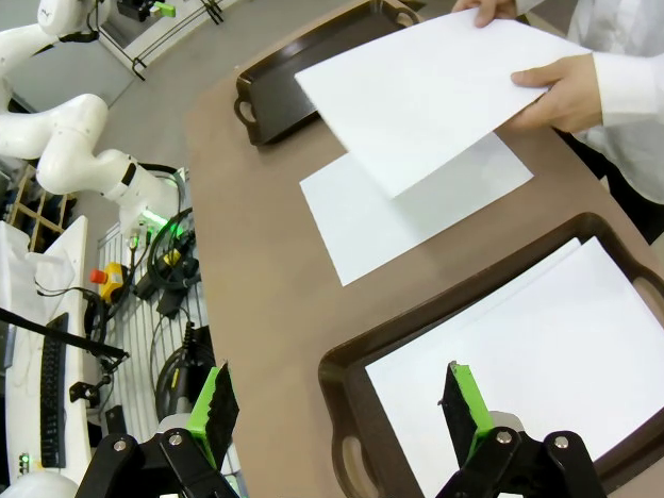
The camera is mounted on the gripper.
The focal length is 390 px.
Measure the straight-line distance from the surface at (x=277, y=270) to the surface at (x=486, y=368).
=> 12.9 in.
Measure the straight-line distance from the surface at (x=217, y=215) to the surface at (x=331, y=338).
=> 13.3 in.
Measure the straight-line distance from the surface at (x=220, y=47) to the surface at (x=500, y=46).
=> 137.2 in.
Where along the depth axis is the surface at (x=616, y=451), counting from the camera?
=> 10.9 in.
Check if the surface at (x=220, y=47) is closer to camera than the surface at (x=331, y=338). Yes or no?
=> No.
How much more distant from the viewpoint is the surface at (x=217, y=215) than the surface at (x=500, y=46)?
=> 13.5 in.
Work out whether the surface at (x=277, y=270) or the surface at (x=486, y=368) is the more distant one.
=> The surface at (x=277, y=270).
